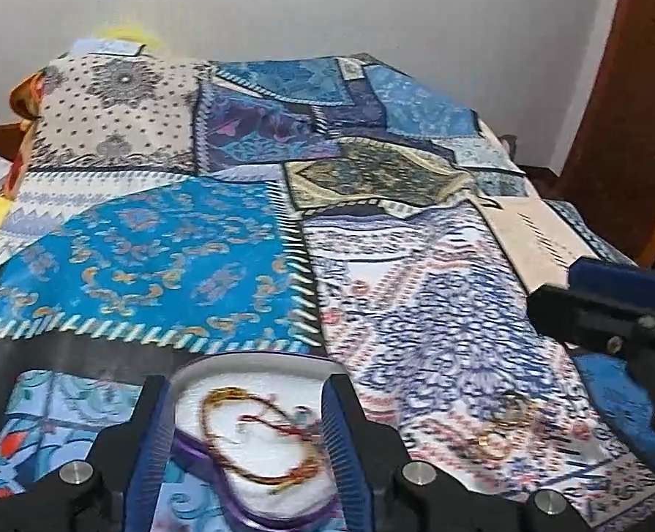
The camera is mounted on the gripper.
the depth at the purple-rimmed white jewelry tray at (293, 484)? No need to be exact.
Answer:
0.18 m.
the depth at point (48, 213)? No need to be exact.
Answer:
0.44 m.
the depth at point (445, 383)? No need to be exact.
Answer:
0.23 m.
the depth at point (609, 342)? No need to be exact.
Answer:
0.12 m.
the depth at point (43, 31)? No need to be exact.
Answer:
1.05 m.
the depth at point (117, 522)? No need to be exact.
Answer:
0.06 m.
